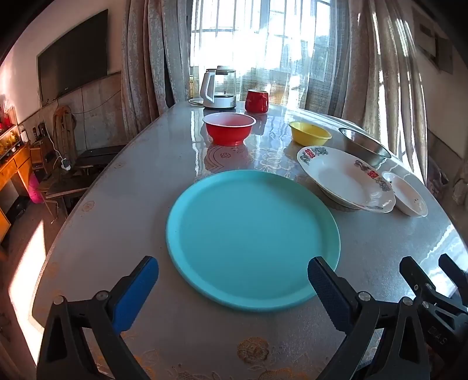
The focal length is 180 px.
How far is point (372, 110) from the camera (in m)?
0.74
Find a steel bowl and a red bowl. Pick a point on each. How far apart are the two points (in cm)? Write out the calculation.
Steel bowl: pixel (359, 145), depth ≈ 34.0 cm
Red bowl: pixel (228, 128), depth ≈ 32.5 cm
Gap across the image ≈ 31.9 cm
Depth gap = 34.0 - 32.5 = 1.5 cm
Total distance = √(gap across the image² + depth gap²) = √(31.9² + 1.5²) = 31.9 cm
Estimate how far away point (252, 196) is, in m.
0.25
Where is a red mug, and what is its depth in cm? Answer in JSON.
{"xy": [257, 98], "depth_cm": 55.9}
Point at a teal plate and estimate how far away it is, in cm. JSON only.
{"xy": [244, 234], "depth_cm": 19.9}
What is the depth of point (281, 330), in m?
0.12
